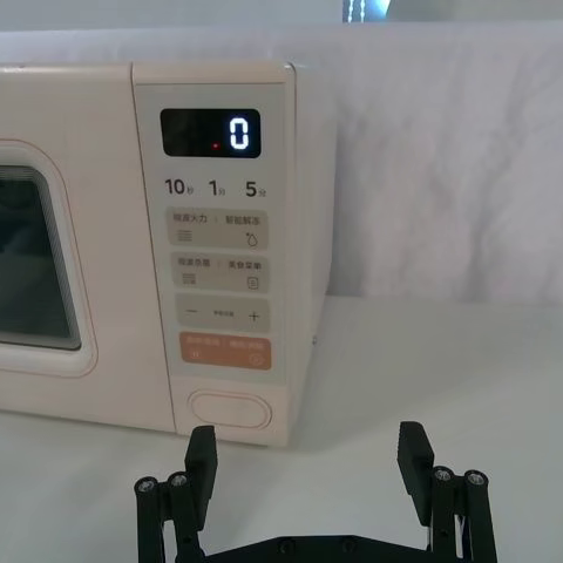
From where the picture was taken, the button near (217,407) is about 30.8 centimeters away.
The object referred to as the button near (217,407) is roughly 5.7 centimeters long.
